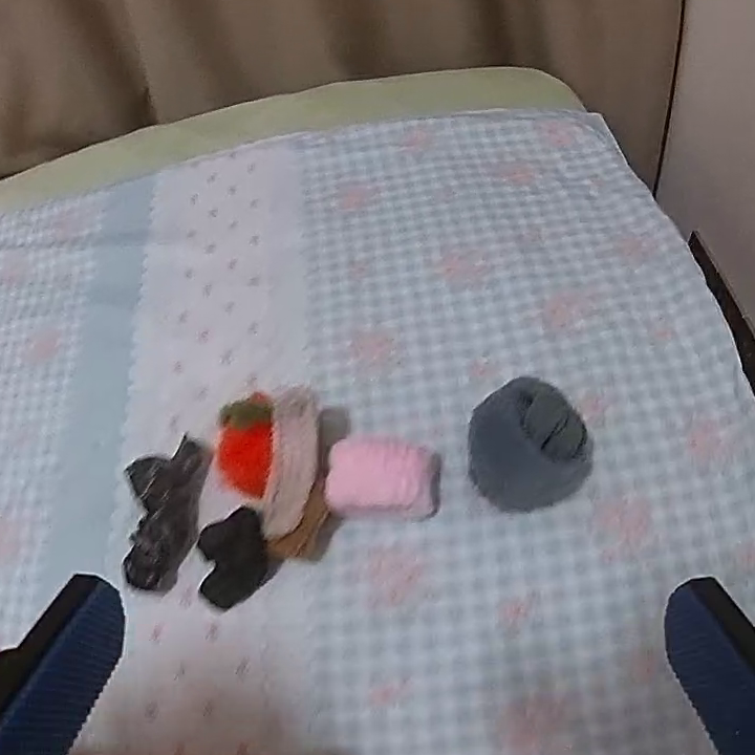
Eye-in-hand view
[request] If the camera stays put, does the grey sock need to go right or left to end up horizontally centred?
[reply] left
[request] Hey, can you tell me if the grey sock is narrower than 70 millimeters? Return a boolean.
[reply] false
